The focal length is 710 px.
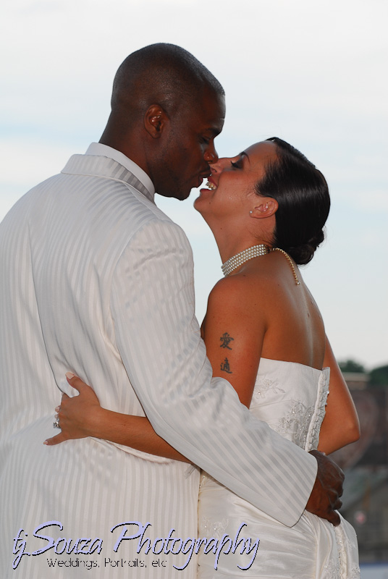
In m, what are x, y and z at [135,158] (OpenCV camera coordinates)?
(-0.21, -0.46, 2.52)

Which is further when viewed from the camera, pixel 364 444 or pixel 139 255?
pixel 364 444

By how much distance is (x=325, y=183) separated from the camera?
3344 millimetres

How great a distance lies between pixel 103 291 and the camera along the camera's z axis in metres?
2.11

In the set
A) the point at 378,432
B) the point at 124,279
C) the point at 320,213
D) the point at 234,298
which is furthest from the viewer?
the point at 378,432

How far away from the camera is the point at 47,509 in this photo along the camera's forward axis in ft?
7.27

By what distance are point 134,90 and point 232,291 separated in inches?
33.2

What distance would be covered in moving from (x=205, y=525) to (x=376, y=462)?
1083 inches

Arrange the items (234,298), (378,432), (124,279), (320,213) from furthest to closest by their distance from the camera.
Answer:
(378,432) > (320,213) > (234,298) > (124,279)

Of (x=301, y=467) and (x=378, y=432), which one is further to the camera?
(x=378, y=432)

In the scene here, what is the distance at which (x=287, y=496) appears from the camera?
2.38 metres

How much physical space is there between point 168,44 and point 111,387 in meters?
1.25

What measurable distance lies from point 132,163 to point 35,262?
1.61 feet

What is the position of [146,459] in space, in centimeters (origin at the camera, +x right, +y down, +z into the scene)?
(-15, 54, 227)

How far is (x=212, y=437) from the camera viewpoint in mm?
2168

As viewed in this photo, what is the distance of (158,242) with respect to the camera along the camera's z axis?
7.02 ft

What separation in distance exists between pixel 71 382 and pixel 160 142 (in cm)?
91

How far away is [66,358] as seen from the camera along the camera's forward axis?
7.54 ft

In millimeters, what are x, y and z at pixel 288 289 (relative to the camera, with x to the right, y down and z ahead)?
(397, -2, 2998)

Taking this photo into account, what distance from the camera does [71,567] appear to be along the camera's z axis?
2188 mm

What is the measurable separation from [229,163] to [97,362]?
1.58 meters

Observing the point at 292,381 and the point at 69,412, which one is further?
the point at 292,381

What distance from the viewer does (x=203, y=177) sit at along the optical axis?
2.78m
